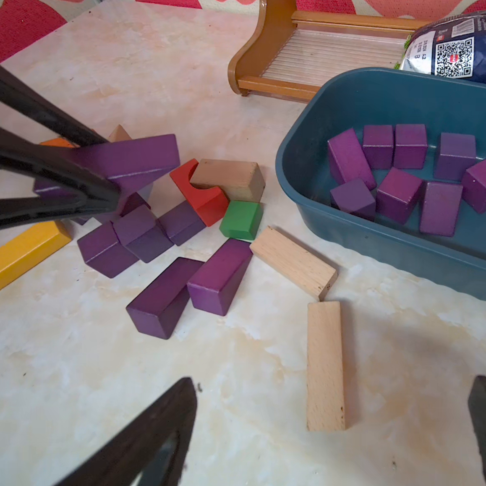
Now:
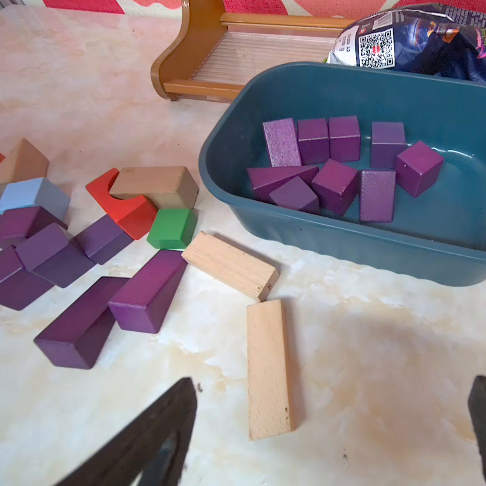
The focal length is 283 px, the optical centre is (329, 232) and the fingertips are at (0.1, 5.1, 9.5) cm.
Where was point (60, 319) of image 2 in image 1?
[146, 291]
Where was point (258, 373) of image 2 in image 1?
[317, 369]
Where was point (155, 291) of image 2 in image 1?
[226, 277]
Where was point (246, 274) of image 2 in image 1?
[308, 273]
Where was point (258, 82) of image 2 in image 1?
[332, 86]
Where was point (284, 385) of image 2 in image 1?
[340, 384]
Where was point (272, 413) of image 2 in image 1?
[328, 409]
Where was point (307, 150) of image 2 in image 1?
[371, 156]
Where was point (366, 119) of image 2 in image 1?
[435, 129]
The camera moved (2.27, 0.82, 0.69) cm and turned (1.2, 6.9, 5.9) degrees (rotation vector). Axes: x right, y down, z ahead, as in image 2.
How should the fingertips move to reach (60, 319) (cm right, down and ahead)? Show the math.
In image 1: (146, 291)
Lens distortion: small
Without the rotation = (146, 291) rotated by (-1.2, -6.9, -5.9) degrees = (101, 325)
Disparity in x = 101 - 60 = 41 px
Pixels from centre = 101 - 329 = -228 px
Depth = (focal length × move right - pixels from centre × move ahead) / disparity = (283 × 2.27 - (-228) × 0.69) / 41 = (642.41 - (-157.32)) / 41 = 799.73 / 41 = 19.5 cm
Right of the camera ≈ -18.7 cm
Down from the camera ≈ 5.6 cm
Offset = (right, down, depth) - fingertips = (-18.7, 5.6, 19.5) - (0.1, 5.1, 9.5) = (-18.8, 0.5, 10.0) cm
Between the fingers? no
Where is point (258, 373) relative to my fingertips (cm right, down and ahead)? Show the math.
In image 1: (317, 369)
Lens distortion: small
Without the rotation = (317, 369) rotated by (-1.2, -6.9, -5.9) degrees = (297, 380)
Disparity in x = 297 - 258 = 39 px
Pixels from centre = 297 - 329 = -32 px
Depth = (focal length × move right - pixels from centre × move ahead) / disparity = (283 × 2.27 - (-32) × 0.69) / 39 = (642.41 - (-22.08)) / 39 = 664.49 / 39 = 17.0 cm
Right of the camera ≈ -4.3 cm
Down from the camera ≈ 7.9 cm
Offset = (right, down, depth) - fingertips = (-4.3, 7.9, 17.0) - (0.1, 5.1, 9.5) = (-4.4, 2.8, 7.5) cm
Between the fingers? no
